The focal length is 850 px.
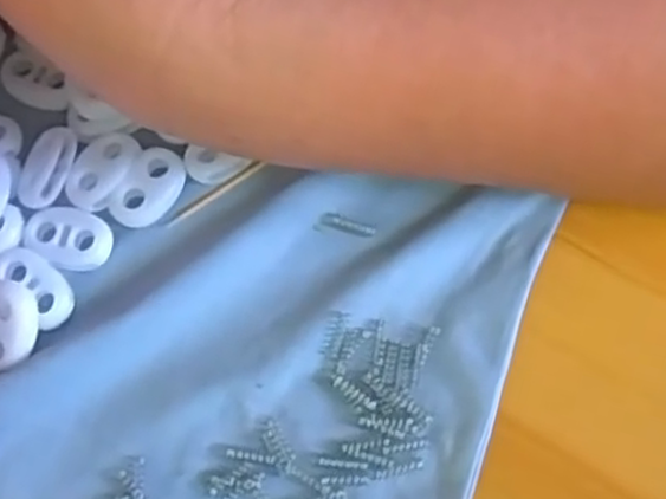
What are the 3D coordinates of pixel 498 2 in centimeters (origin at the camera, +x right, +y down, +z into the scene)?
(3.2, -4.7, 16.5)

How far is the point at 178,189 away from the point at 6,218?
1.67 inches

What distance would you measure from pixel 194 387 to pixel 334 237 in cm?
5.1

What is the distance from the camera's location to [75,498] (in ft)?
0.649

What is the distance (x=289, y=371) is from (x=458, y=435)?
0.141 feet

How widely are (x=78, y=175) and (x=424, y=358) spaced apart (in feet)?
0.320

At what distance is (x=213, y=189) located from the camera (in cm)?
21.9

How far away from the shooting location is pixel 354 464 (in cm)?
20.0

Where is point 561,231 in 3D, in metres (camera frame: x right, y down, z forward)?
(0.059, -0.005, 0.221)

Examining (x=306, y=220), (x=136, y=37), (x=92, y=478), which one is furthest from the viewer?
(x=306, y=220)

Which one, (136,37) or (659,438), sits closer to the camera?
(136,37)

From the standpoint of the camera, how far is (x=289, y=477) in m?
0.200

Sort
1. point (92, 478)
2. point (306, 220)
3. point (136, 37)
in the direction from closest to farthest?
point (136, 37), point (92, 478), point (306, 220)

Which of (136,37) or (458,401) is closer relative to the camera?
(136,37)

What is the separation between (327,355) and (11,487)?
0.080 meters

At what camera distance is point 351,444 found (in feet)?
0.664

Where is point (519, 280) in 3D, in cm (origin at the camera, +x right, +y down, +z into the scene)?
(4.7, 0.8, 21.4)

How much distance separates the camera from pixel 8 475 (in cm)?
19.9

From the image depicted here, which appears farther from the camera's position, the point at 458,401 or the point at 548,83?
the point at 458,401

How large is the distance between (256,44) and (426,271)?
0.081 meters

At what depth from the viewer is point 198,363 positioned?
0.206 metres

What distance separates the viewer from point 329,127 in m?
0.167

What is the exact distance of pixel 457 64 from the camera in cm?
16.3
